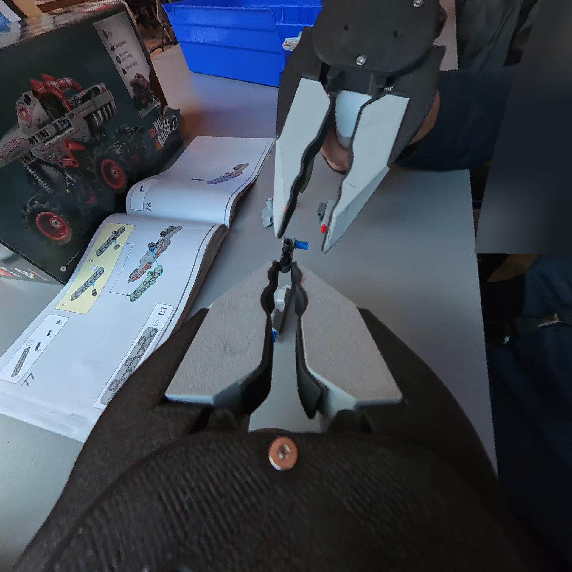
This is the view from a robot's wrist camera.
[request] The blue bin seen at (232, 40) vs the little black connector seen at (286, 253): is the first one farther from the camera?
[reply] Yep.
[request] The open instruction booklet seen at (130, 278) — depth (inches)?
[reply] Around 8.4in.
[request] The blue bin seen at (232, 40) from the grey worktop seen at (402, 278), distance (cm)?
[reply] Around 53.6cm.
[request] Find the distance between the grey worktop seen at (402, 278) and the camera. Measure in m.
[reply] Around 0.205m.
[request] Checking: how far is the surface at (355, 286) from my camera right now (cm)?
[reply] Around 20.4cm.
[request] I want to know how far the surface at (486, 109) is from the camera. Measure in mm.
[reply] Around 231mm.
